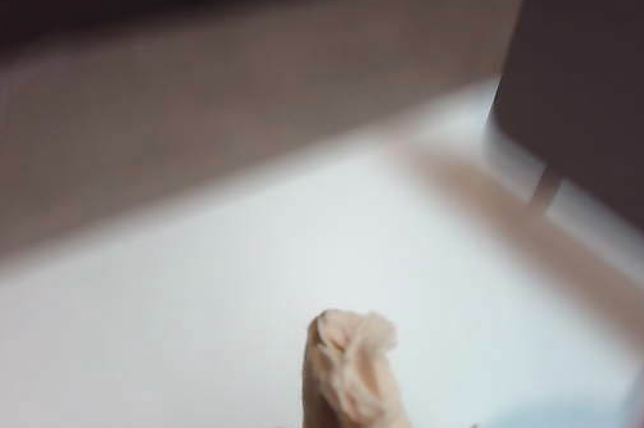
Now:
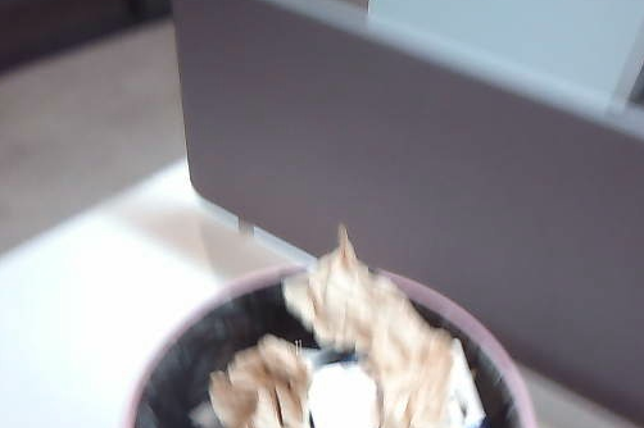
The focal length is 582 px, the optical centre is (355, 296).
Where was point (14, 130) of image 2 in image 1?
[237, 72]
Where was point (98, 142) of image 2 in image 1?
[312, 95]
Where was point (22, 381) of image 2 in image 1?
[267, 331]
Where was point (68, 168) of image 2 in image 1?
[282, 116]
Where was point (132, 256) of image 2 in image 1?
[394, 207]
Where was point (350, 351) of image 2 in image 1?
out of view
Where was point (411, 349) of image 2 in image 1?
out of view
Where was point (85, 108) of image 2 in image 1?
[305, 59]
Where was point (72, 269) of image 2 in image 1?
[327, 209]
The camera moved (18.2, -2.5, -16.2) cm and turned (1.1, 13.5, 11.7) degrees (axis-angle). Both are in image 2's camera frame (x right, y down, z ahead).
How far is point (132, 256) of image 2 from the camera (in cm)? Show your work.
Same point in image 1: (394, 207)
Lens distortion: small
With the camera's turn undone = (394, 207) rotated by (-1.1, -13.5, -11.7) degrees = (239, 225)
Parallax in x = 239 - 132 = 107 px
Pixels from centre = 239 - 355 = -116 px
Depth = (focal length * move right - pixels from centre * move ahead) / parallax = (582 * 18.2 - (-116) * (-16.2)) / 107 = (10592.4 - 1879.2) / 107 = 8713.2 / 107 = 81.4 cm
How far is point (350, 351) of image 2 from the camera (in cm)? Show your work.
Same point in image 1: out of view, so can't triangulate
Estimated depth: about 39.1 cm
